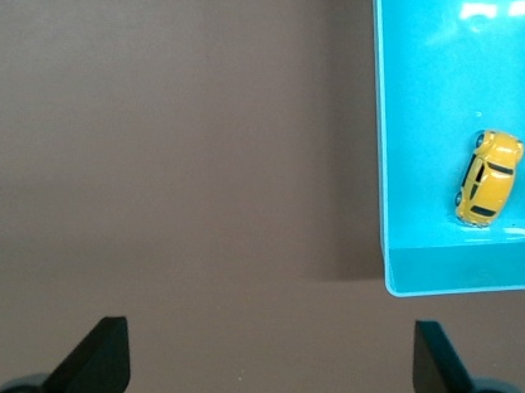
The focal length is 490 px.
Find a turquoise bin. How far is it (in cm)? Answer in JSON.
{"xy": [519, 38], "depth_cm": 53.1}
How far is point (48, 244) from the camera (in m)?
0.57
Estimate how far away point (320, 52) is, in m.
0.53
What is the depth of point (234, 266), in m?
0.57
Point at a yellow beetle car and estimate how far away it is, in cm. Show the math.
Pixel: (482, 197)
Endpoints: (472, 225), (505, 134)
Size in pixels = sqrt((505 - 472)^2 + (225 - 134)^2) = 97 px
True size ≈ 10.7 cm
Distance = focal length * true size / size in pixels = 490 * 10.7 / 97 = 54.1 cm
